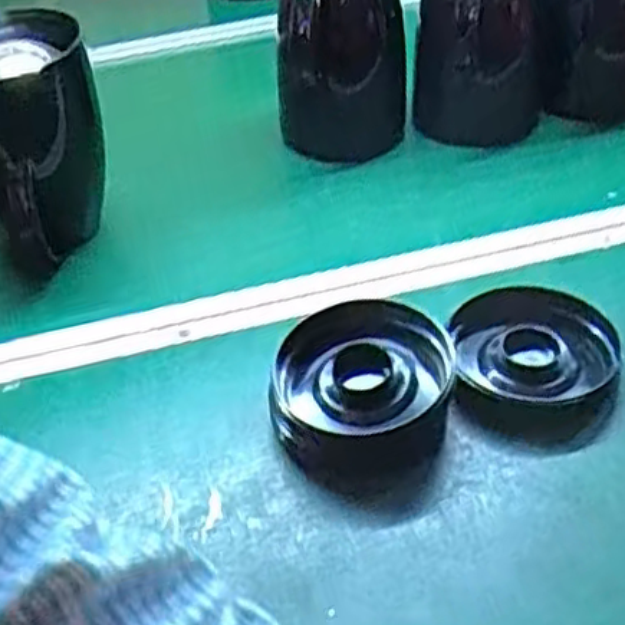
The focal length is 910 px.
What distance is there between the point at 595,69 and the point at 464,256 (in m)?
0.307

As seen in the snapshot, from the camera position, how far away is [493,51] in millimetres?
884

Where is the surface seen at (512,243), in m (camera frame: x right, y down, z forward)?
(0.172, -0.059, 0.794)

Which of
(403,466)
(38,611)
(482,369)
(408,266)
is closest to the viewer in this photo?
(38,611)

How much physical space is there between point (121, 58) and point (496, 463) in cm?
75.4

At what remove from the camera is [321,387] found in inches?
25.31

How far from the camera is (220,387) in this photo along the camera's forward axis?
0.679 meters

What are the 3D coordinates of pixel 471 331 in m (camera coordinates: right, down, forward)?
(0.119, 0.014, 0.688)

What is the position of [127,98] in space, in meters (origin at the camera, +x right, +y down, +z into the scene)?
(-0.223, -0.257, 1.083)

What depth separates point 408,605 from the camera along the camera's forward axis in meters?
0.537

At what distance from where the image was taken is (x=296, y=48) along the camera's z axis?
0.896 metres

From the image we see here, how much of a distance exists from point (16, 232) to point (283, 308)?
26.7 centimetres

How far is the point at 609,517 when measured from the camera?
58.4cm

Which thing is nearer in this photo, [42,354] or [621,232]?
[42,354]

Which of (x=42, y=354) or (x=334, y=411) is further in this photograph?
(x=42, y=354)

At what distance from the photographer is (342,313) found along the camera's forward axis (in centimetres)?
65.3

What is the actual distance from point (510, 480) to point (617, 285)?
215 millimetres

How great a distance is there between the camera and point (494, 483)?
1.982 ft

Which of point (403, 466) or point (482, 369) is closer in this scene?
point (403, 466)

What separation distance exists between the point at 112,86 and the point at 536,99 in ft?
1.631

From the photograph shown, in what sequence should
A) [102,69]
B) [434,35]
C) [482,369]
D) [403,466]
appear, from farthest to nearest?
[102,69], [434,35], [482,369], [403,466]

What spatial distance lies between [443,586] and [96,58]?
83.3cm

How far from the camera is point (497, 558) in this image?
56.1cm
